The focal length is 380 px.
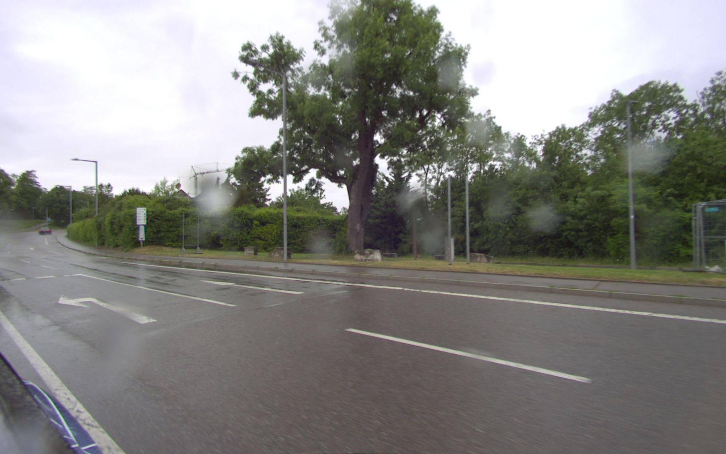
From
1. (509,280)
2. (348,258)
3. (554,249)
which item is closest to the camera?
(509,280)

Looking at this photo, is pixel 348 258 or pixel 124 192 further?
pixel 124 192

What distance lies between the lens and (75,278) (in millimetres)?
12988

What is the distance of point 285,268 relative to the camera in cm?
1416

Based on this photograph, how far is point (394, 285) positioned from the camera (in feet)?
32.0

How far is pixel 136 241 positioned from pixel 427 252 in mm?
24946

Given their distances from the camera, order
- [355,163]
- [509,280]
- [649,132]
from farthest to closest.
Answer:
[649,132], [355,163], [509,280]

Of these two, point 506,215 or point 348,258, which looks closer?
point 348,258

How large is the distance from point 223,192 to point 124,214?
7.60 m

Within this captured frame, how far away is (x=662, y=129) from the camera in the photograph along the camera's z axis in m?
36.2

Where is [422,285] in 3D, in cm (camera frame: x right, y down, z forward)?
(166, 149, 967)

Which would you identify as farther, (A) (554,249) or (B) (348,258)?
(A) (554,249)

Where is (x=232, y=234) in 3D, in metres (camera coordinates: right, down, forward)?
(-10.11, 0.67, 30.46)

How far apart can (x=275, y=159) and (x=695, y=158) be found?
22.0 m

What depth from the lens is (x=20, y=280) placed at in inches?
492

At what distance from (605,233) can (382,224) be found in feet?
76.8

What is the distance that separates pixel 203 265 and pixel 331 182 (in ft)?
25.4

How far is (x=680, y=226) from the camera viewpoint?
58.8 feet

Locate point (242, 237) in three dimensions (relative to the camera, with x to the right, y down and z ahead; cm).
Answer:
(-935, 96, 3067)

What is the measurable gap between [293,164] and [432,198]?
27.4m

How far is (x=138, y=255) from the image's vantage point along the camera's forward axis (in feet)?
85.2

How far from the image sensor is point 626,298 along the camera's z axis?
7.23 m

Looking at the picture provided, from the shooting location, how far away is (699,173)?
61.0 feet
